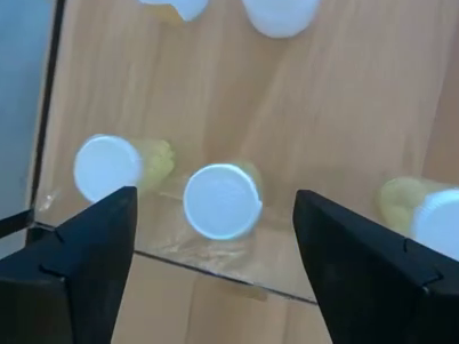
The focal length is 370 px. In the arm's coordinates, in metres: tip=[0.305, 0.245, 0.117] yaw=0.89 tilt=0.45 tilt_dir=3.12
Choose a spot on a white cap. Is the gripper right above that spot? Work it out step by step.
White cap: at (222, 202)
Going straight down, the gripper lands at: (229, 196)
Offset right in the image ~ -0.003 m
Offset up in the image ~ -0.003 m
Image right, in the arm's axes = (cos(yaw), sin(yaw)) = (cos(0.89), sin(0.89)) = (0.629, 0.777)
Image up, in the arm's axes = (-sin(yaw), cos(yaw)) = (-0.777, 0.629)
Move = offset right * image right + offset up * image up = -0.003 * (0.629, 0.777) + (-0.003) * (-0.777, 0.629) = (0.000, -0.004) m
Target = tip + move = (0.305, 0.245) + (0.000, -0.004) = (0.305, 0.241) m
Length of the move = sqrt(0.000**2 + (-0.004)**2) = 0.004 m
Lined up (within 0.02 m)? 0.004 < 0.02, so yes
